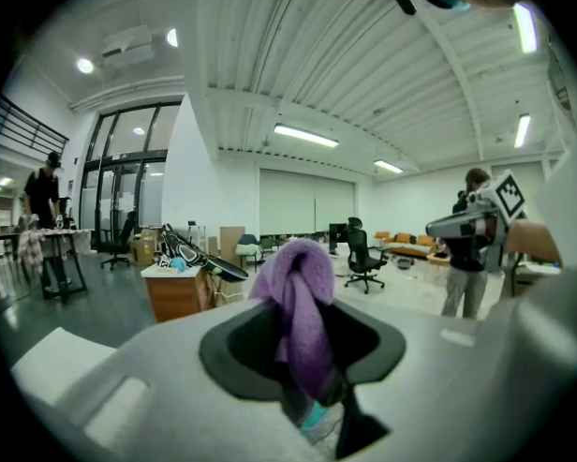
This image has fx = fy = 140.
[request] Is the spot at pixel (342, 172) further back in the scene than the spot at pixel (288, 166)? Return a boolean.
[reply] true
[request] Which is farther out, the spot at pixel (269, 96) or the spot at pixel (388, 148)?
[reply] the spot at pixel (388, 148)
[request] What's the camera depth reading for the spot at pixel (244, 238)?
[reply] 3.27 meters
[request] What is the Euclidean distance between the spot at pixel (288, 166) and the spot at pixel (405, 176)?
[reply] 3.94 meters
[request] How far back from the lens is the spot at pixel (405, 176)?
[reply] 3.73 meters
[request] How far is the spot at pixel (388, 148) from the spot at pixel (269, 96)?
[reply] 2.67 meters
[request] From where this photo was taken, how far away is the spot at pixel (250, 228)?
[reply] 3.53 meters
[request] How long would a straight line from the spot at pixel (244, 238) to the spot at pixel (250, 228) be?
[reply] 0.37 meters
